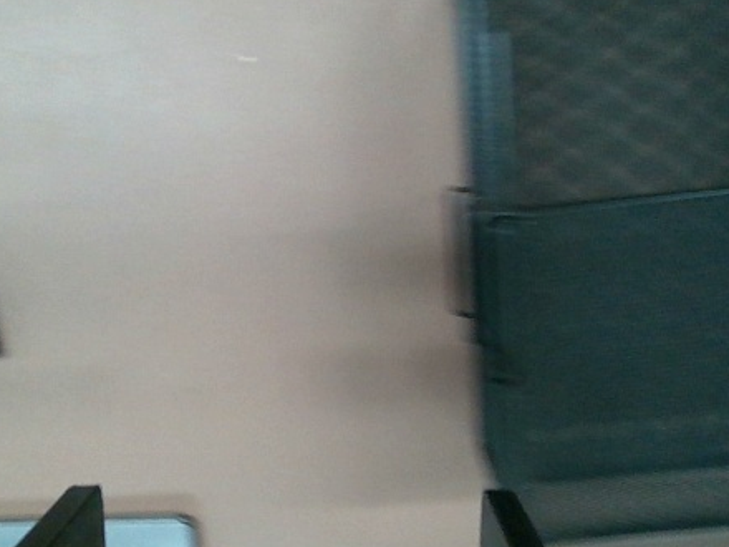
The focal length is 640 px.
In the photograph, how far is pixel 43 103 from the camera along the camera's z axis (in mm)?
426

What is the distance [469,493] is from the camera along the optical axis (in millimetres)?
488

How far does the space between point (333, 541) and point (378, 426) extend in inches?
4.01

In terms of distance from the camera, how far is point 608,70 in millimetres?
425

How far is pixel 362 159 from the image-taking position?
436 millimetres

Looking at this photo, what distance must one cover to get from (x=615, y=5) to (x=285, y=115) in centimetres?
22.5

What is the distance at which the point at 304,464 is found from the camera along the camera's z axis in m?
0.481

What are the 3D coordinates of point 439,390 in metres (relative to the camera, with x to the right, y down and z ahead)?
(0.055, 0.085, 0.471)

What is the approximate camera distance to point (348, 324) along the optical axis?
459mm

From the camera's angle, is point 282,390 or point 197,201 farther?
point 282,390

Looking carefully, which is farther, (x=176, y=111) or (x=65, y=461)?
(x=65, y=461)

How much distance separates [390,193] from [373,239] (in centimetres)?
3.4

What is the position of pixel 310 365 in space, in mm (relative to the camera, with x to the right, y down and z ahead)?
(-40, 67, 466)

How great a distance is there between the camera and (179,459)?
48.0 centimetres

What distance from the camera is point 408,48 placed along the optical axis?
422mm

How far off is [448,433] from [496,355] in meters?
0.136
